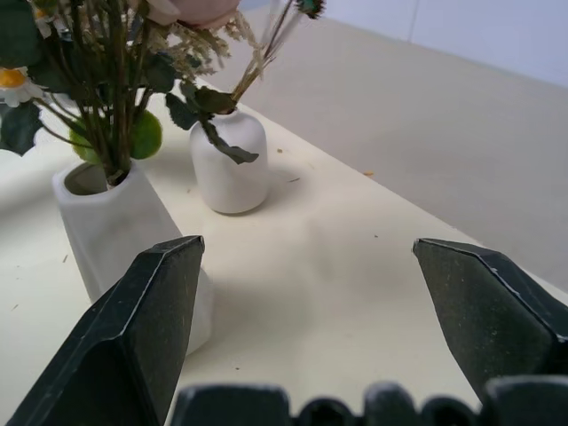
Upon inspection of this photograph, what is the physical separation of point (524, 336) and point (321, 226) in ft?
0.903

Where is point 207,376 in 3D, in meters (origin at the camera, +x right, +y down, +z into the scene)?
(-0.049, 0.111, 0.236)

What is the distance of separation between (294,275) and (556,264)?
8.91 inches

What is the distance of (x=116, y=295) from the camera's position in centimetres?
6.5

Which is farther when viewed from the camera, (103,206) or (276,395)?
(103,206)

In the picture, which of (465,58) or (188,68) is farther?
(465,58)

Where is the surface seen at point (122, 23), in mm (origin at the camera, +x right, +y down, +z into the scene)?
(-61, -73, 135)

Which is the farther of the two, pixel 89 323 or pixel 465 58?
pixel 465 58

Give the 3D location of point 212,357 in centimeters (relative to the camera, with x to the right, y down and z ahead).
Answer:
(-4.6, 10.1, 24.4)

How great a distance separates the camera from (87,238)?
0.170 metres

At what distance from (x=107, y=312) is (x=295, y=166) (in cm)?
35.3

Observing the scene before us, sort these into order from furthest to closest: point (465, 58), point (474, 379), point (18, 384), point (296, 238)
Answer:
1. point (465, 58)
2. point (296, 238)
3. point (18, 384)
4. point (474, 379)

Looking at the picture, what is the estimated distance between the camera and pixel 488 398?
49 mm

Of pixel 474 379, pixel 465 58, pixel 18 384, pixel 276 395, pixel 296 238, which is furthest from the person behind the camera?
pixel 465 58

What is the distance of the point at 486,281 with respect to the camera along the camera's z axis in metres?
0.071

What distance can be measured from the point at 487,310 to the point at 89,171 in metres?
0.182

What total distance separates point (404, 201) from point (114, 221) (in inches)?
11.21

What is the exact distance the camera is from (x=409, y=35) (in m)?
0.681

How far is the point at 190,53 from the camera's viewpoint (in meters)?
0.160

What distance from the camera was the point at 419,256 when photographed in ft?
0.343

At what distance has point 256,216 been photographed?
34.6 centimetres

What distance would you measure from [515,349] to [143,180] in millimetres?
164

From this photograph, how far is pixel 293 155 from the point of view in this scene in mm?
419
